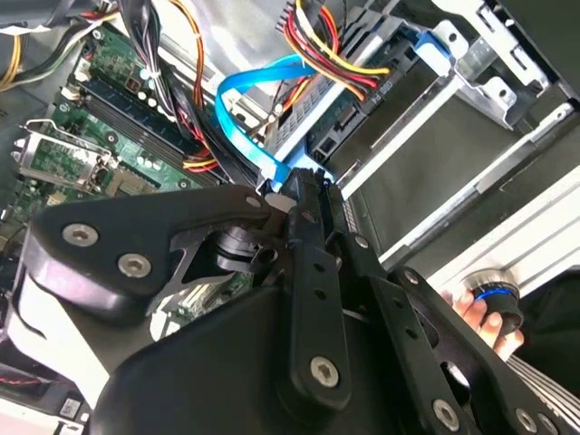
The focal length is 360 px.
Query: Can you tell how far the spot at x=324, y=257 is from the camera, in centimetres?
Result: Approximately 9.7 cm.
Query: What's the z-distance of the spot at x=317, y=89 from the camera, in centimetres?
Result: Approximately 21.0 cm.
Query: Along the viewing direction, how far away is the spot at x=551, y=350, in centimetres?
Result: Approximately 68.0 cm.
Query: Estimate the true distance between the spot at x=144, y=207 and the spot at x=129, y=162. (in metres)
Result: Approximately 0.279 m.
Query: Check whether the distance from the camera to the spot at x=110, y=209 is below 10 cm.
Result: Yes.
